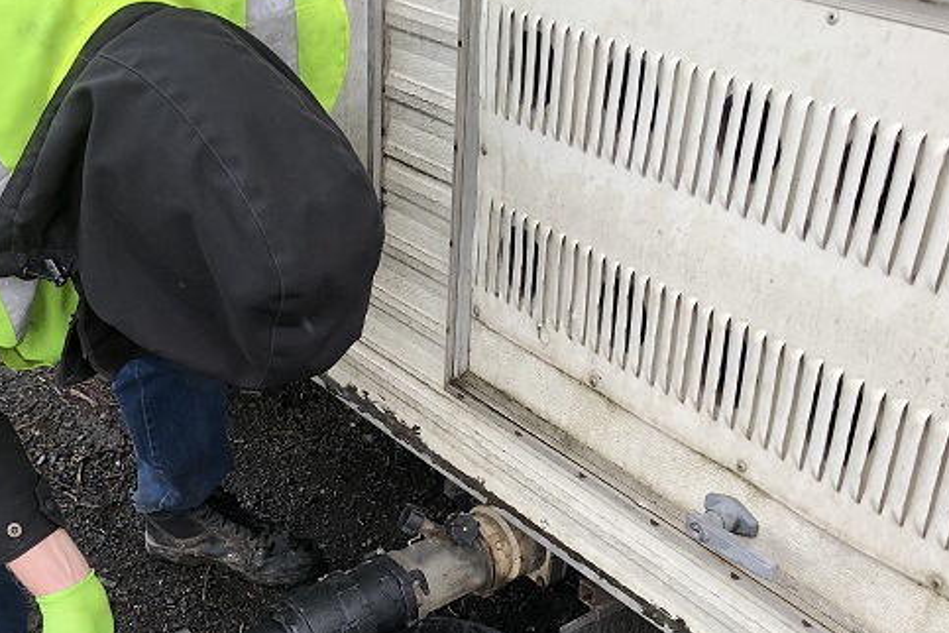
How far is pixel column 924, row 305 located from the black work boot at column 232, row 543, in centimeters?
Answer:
128.6 centimeters
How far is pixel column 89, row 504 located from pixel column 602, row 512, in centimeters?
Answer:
109.5 centimeters
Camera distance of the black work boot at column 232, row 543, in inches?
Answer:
105.6 inches
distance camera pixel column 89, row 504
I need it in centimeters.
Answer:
290.2 centimeters
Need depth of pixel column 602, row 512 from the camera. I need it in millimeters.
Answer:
2089 millimeters
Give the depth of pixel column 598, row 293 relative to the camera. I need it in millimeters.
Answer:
1991 millimeters
